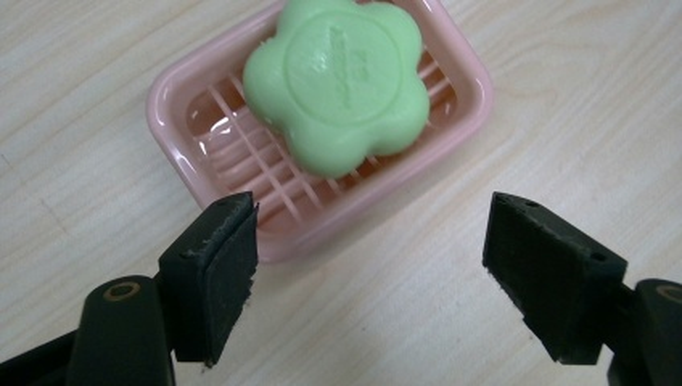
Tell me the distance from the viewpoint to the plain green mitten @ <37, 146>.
This photo doesn't show any plain green mitten.
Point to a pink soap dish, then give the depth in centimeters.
<462, 121>, 13.8 cm
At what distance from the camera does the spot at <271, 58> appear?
11.3 cm.
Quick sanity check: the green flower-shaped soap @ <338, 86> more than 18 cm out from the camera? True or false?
False.
